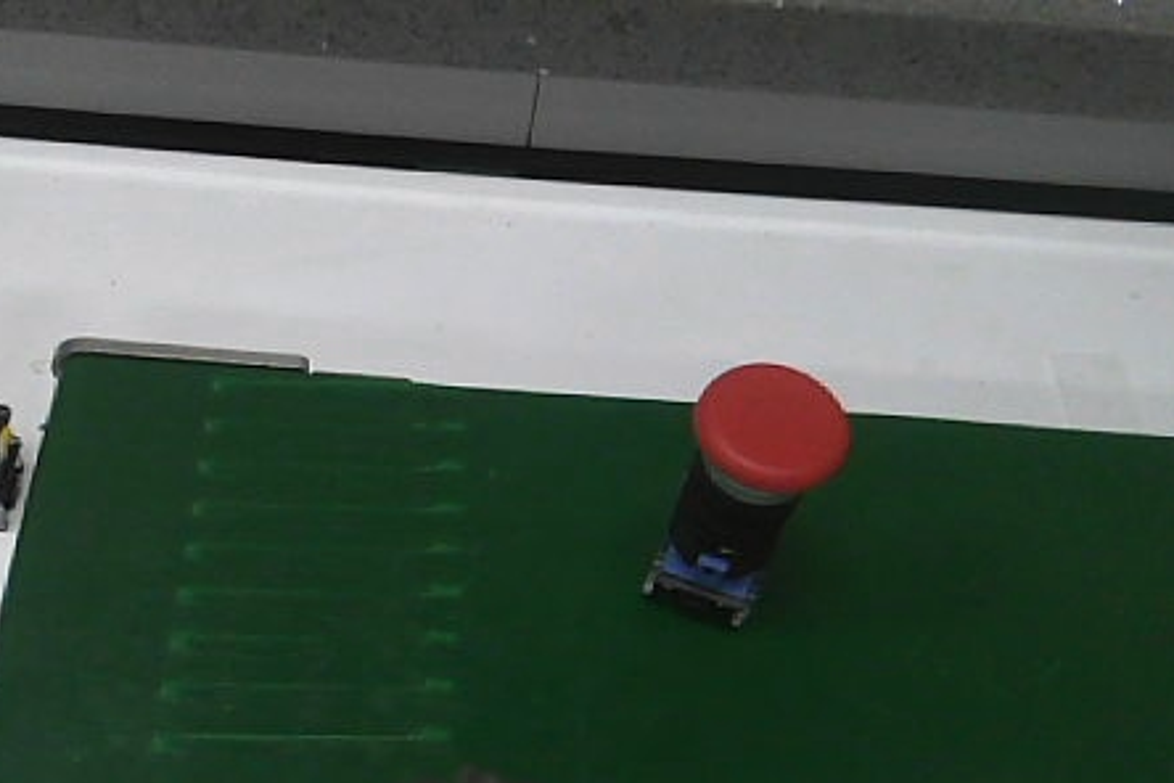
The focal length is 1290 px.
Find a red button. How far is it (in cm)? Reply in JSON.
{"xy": [773, 429], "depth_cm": 32.3}
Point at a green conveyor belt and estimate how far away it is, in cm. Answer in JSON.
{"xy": [302, 593], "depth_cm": 37.8}
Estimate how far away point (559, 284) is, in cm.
53.1
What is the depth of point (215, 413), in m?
0.405
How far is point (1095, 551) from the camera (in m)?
0.405
